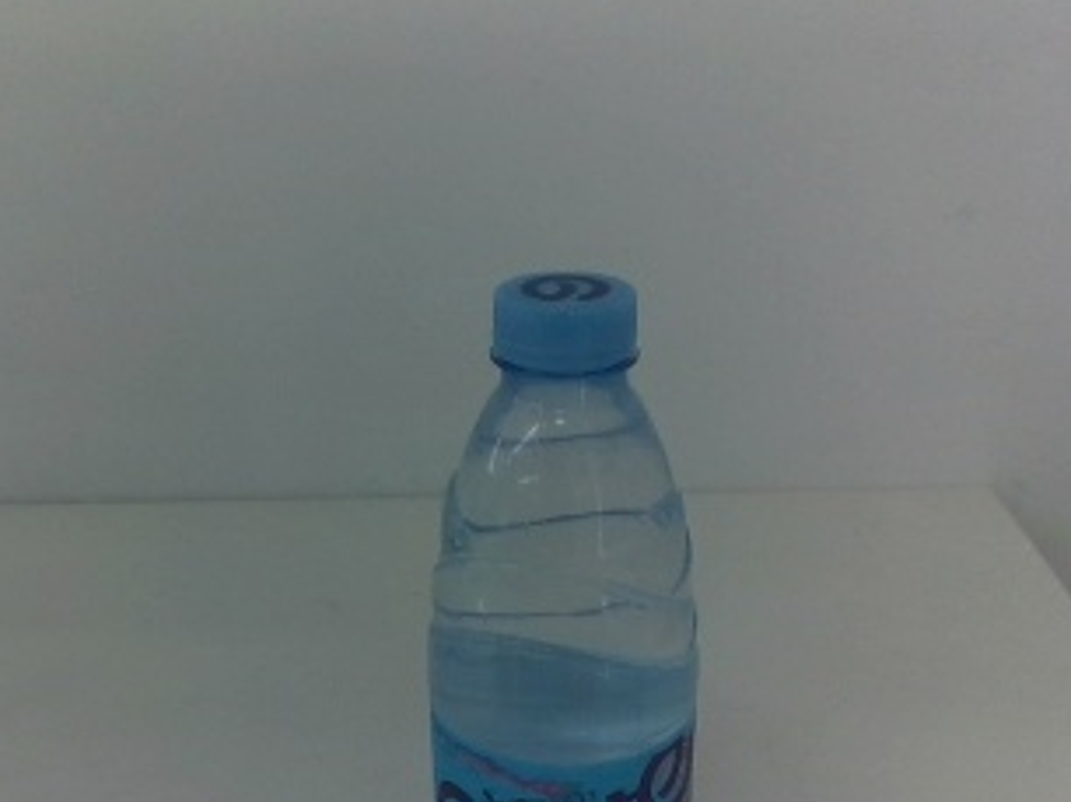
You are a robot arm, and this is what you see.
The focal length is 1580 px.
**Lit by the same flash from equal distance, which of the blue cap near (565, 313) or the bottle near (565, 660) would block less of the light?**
the blue cap

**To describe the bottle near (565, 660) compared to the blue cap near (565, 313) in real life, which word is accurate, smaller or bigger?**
bigger

